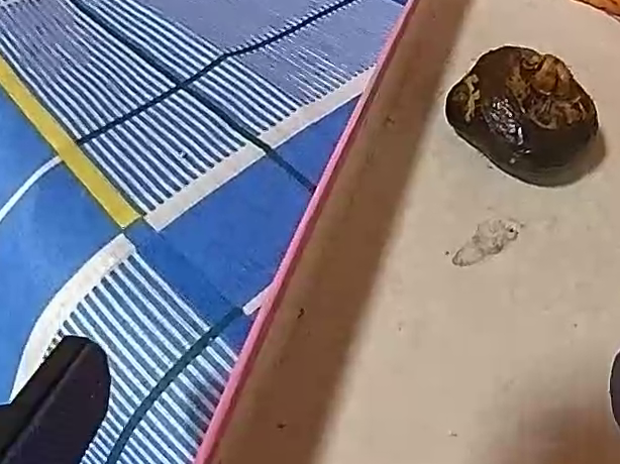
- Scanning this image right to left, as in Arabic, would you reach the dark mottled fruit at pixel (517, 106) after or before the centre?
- Before.
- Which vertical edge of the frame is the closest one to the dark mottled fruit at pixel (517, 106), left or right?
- Right.
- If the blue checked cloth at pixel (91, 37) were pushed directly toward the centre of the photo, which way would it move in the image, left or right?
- Right.
